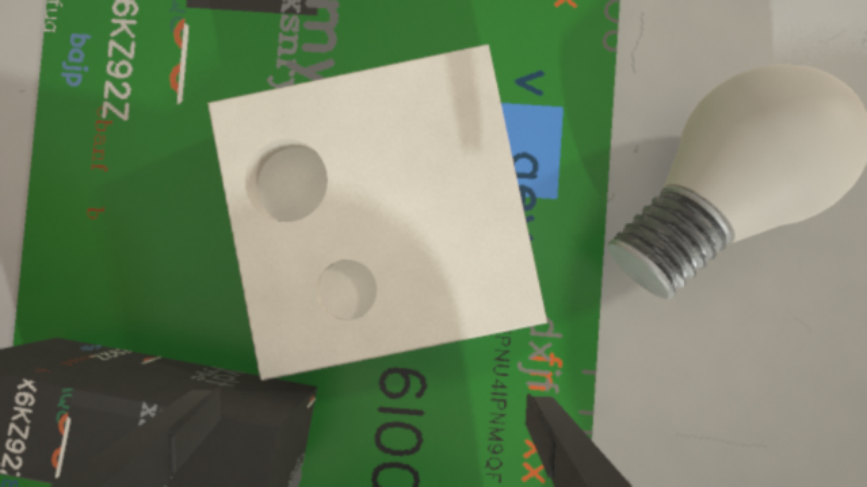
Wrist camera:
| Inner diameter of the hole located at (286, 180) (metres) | 0.027 |
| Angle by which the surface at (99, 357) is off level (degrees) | 90 |
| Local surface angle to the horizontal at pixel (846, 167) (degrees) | 31 |
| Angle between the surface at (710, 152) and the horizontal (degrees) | 54 |
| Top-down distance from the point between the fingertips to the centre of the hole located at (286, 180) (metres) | 0.069 |
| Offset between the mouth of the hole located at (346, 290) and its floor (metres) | 0.003 |
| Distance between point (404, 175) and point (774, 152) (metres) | 0.104 |
